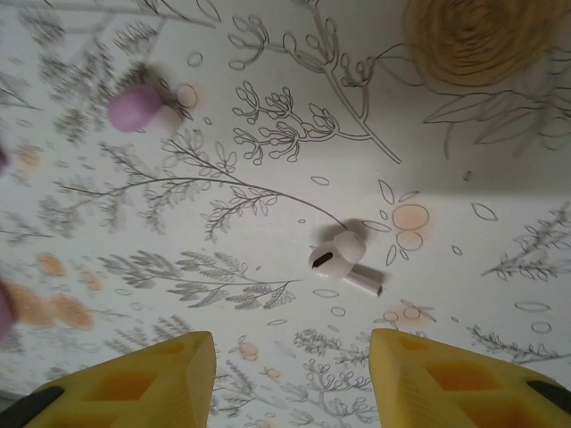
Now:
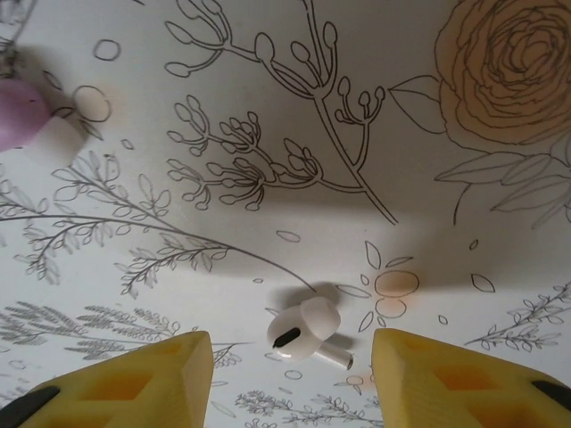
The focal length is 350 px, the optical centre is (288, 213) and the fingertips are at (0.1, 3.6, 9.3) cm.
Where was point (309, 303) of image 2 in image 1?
[339, 235]
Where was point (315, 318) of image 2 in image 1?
[344, 245]
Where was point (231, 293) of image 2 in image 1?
[283, 234]
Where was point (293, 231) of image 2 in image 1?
[323, 176]
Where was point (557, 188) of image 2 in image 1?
[527, 118]
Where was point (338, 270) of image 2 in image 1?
[361, 207]
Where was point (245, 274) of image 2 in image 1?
[292, 216]
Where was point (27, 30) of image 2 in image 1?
[151, 55]
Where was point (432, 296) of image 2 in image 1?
[442, 227]
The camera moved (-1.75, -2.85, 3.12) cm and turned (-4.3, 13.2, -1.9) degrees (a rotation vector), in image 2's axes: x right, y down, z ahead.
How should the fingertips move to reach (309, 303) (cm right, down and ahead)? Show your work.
Same point in image 1: (339, 235)
Lens distortion: small
Without the rotation = (339, 235) rotated by (4.3, -13.2, 1.9) degrees = (258, 209)
Shift in y = 209 - 303 = -94 px
Pixels from centre = 209 - 213 = -4 px
Depth = (focal length · move down - pixels from centre · move ahead) / shift = (350 · (-2.85) - (-4) · 3.12) / (-94) = (-997.5 - (-12.48)) / (-94) = -985.02 / (-94) = 10.5 cm
Right of the camera = (x - centre x) · depth / focal length = (309 - 288) · 10.5 / 350 = 0.6 cm
Down from the camera = (y - centre y) · depth / focal length = (303 - 213) · 10.5 / 350 = 2.7 cm
From the fingertips = (right, down, depth) - fingertips = (0.6, 2.7, 10.5) - (0.1, 3.6, 9.3) = (0.5, -0.9, 1.2) cm
If I closed now, would that point be between the fingertips? maybe
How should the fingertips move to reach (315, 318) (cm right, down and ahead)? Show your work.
Same point in image 1: (344, 245)
Lens distortion: small
Without the rotation = (344, 245) rotated by (4.3, -13.2, 1.9) degrees = (262, 219)
Shift in y = 219 - 318 = -99 px
Pixels from centre = 219 - 213 = 6 px
Depth = (focal length · move down - pixels from centre · move ahead) / shift = (350 · (-2.85) - 6 · 3.12) / (-99) = (-997.5 - 18.72) / (-99) = -1016.22 / (-99) = 10.3 cm
Right of the camera = (x - centre x) · depth / focal length = (315 - 288) · 10.3 / 350 = 0.8 cm
Down from the camera = (y - centre y) · depth / focal length = (318 - 213) · 10.3 / 350 = 3.1 cm
From the fingertips = (right, down, depth) - fingertips = (0.8, 3.1, 10.3) - (0.1, 3.6, 9.3) = (0.7, -0.5, 1.0) cm
If I closed now, would that point be between the fingertips? maybe
